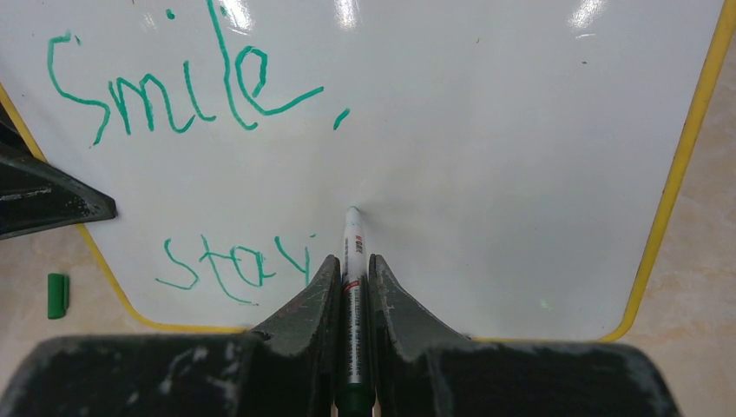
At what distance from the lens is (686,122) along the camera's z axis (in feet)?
0.567

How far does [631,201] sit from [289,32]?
194mm

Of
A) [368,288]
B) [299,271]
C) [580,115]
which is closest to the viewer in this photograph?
[368,288]

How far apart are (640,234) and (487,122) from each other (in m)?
0.112

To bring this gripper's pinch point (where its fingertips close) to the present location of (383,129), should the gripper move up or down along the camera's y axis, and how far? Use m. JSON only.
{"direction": "up", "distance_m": 0.062}

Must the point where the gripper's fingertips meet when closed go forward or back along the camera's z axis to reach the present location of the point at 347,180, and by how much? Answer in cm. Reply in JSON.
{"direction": "forward", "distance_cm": 5.8}

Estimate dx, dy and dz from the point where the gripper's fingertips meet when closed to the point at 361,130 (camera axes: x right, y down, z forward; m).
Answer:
(0.000, -0.061, 0.043)

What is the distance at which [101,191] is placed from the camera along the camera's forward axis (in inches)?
9.02

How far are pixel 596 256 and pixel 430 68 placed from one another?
147 mm

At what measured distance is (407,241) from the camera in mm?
224

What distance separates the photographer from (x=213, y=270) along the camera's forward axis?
25.2 centimetres

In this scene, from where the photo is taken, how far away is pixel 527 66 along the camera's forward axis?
16.9 cm

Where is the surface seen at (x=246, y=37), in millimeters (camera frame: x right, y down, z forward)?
(-57, -80, 173)

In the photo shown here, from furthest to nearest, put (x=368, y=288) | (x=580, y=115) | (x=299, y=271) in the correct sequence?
(x=299, y=271) > (x=580, y=115) > (x=368, y=288)

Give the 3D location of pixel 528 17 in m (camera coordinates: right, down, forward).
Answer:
(0.068, -0.083, 0.160)

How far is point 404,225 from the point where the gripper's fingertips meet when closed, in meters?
0.075

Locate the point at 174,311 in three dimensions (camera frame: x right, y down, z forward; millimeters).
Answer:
(-145, 75, 279)

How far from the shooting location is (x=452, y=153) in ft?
0.634

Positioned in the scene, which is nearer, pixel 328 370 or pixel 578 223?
pixel 328 370

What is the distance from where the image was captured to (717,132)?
0.304m

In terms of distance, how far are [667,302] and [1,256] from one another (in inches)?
23.24

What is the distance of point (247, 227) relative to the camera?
0.230 m

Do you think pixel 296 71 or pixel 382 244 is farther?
pixel 382 244

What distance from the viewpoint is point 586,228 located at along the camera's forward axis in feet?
0.686

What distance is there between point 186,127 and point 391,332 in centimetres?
17.2

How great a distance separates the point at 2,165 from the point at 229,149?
0.435ft

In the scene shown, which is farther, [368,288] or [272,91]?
[272,91]
